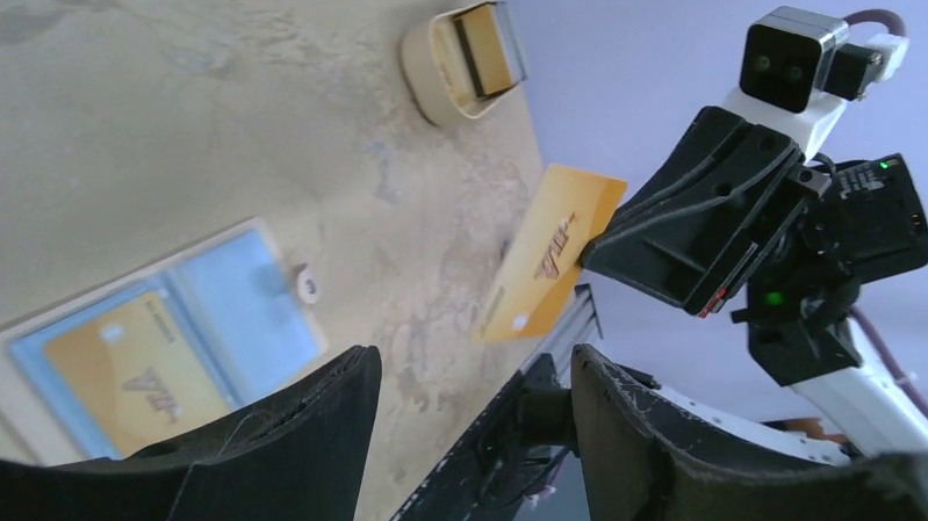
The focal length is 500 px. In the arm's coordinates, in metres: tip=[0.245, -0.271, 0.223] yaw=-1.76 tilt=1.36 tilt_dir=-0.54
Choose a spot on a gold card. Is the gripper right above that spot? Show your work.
Gold card: pixel (580, 196)
Spot straight below the gripper: (130, 390)
Offset right in the image ≈ 0.050 m
Offset up in the image ≈ 0.071 m
Image right, in the arm's axes = (cos(yaw), sin(yaw)) = (cos(-1.76), sin(-1.76)) = (-0.188, -0.982)
Image up, in the arm's axes = (-sin(yaw), cos(yaw)) = (0.982, -0.188)
Move = offset right · image right + offset up · image up = 0.050 · (-0.188, -0.982) + 0.071 · (0.982, -0.188) = (0.060, -0.062) m
New position = tip + move = (0.245, -0.271) + (0.060, -0.062) = (0.305, -0.333) m
Length of the move = √(0.060² + (-0.062)²) = 0.086 m
Lined up (within 0.02 m)? 0.086 ≥ 0.02, so no
